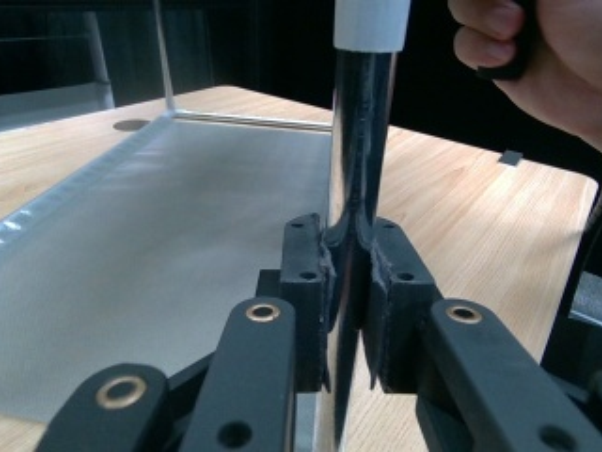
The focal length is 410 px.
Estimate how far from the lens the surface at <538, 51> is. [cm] About 20.2 cm.
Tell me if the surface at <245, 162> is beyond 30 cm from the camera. Yep.
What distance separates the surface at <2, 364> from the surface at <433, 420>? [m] 0.231 m
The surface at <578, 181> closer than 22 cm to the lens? Nope.
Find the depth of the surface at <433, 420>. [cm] Roughly 6.8 cm from the viewpoint.
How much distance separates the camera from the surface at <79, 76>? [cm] 177.4 cm, roughly.
